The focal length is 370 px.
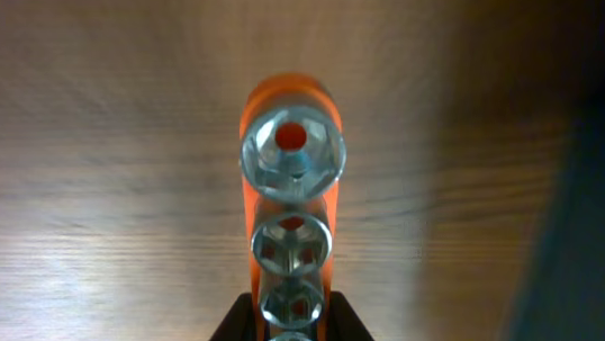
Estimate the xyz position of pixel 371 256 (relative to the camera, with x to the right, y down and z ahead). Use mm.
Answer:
(26, 33, 140)

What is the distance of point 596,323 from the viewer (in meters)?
0.117

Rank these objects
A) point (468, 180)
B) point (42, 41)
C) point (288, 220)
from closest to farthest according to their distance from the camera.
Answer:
point (288, 220)
point (42, 41)
point (468, 180)

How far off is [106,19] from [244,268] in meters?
0.096

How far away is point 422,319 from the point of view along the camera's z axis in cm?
15.1

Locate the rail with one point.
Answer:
(288, 97)

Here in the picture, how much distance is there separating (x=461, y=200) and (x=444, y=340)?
6.7 cm

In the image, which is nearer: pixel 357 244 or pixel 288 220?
pixel 288 220

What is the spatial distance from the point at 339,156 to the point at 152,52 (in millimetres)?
80

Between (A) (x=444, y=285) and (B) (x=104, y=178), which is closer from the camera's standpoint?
(B) (x=104, y=178)

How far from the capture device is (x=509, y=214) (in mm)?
135

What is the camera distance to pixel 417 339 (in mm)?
155

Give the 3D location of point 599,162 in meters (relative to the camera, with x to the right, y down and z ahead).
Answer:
(0.104, -0.003, 0.128)

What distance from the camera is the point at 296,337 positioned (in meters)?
0.077

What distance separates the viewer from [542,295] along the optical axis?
0.140 meters

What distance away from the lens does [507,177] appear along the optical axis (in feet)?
0.427

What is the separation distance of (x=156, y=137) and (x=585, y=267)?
0.151 metres

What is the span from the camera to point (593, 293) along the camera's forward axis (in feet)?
0.391
